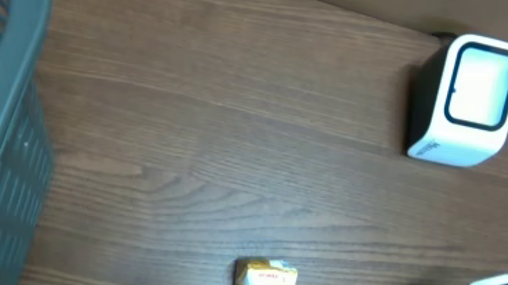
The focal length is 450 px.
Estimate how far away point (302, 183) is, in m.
0.498
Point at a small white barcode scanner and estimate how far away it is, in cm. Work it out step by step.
Pixel: (465, 86)
Edges: (446, 163), (478, 35)
Size in the image = sqrt((478 - 446)^2 + (163 - 35)^2) = 132 px
True size ≈ 13.7 cm
Depth = focal length * true size / size in the image = 450 * 13.7 / 132 = 46.7 cm
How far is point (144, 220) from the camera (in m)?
0.464
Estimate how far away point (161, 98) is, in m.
0.489
